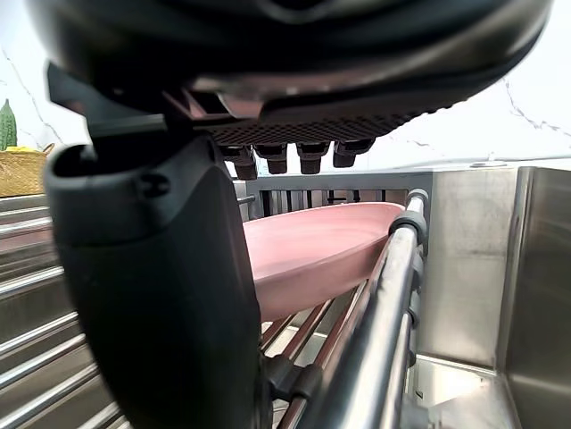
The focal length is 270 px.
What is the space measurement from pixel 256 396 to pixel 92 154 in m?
0.067

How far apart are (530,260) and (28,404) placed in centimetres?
34.7

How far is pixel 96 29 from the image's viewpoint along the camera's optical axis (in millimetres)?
40

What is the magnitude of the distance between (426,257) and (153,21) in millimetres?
270

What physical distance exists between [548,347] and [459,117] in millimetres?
281

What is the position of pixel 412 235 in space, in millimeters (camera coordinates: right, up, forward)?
(46, -6, 101)

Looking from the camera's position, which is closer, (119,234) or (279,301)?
(119,234)

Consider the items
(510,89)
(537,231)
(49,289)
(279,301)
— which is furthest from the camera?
(510,89)

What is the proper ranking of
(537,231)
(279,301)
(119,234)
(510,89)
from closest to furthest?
(119,234), (279,301), (537,231), (510,89)

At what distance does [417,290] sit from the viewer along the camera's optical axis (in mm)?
87

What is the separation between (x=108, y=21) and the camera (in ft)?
0.129

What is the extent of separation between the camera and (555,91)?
1.022ft

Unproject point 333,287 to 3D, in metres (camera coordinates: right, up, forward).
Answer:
(0.016, -0.026, 0.102)

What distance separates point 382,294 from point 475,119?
1.267 ft

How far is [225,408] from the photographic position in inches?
2.38

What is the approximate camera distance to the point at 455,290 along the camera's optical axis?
0.820 feet

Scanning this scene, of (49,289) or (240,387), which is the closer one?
(240,387)

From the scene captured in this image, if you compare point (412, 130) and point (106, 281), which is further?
point (412, 130)

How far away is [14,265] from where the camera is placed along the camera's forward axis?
18.4cm

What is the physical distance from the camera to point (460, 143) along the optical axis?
14.21 inches

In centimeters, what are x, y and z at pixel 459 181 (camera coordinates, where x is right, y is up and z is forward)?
(15.0, 3.3, 23.7)

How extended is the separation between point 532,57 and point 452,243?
26.9cm

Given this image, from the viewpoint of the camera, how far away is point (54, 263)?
20.0cm
